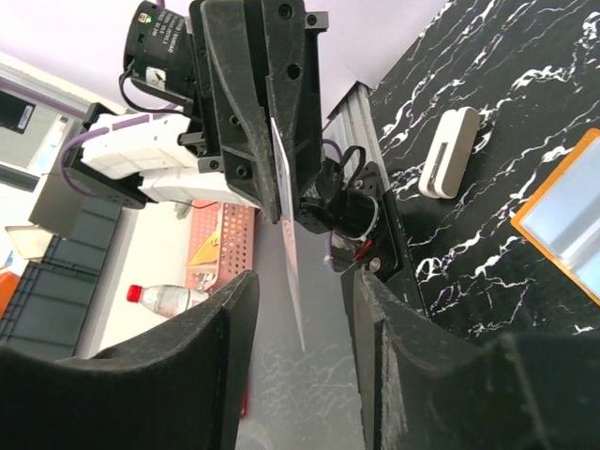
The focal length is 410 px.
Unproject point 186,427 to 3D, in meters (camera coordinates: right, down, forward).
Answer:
(-0.019, 0.033, 0.067)

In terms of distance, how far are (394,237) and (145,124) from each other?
0.313 meters

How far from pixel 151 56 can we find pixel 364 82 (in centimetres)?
51.3

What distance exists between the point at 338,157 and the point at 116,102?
1.355 ft

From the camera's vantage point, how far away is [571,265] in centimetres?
29.9

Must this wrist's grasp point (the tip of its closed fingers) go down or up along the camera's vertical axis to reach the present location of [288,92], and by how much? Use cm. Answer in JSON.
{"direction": "up", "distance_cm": 8.6}

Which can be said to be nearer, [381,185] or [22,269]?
[381,185]

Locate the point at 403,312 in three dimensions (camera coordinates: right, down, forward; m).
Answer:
(0.025, 0.021, 0.095)

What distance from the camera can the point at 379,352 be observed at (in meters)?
0.078

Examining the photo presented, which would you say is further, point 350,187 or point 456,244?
point 350,187

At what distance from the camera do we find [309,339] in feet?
1.961

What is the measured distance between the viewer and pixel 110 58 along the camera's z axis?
688 mm

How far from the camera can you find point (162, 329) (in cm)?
9.0

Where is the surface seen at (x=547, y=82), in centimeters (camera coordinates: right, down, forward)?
(24.5, -14.1, 38.6)

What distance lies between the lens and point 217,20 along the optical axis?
209 millimetres

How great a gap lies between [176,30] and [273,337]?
20.83 inches

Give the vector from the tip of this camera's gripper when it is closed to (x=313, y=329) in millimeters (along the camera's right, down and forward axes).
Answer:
(19, 135, 448)

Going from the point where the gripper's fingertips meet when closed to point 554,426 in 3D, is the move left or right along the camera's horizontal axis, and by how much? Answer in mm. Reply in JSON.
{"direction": "right", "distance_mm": 17}

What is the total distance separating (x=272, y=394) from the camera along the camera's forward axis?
63.5 cm

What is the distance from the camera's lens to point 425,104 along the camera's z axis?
0.551 meters

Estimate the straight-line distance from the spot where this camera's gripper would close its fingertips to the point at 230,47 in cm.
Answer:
13.0

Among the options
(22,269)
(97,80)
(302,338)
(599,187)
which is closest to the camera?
(599,187)

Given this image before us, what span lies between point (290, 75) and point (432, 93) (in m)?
0.389

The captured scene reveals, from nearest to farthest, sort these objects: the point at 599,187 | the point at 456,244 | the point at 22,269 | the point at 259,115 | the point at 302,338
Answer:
the point at 259,115 < the point at 599,187 < the point at 456,244 < the point at 302,338 < the point at 22,269

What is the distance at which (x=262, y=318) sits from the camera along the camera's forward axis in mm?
762

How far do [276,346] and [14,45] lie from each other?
0.640 m
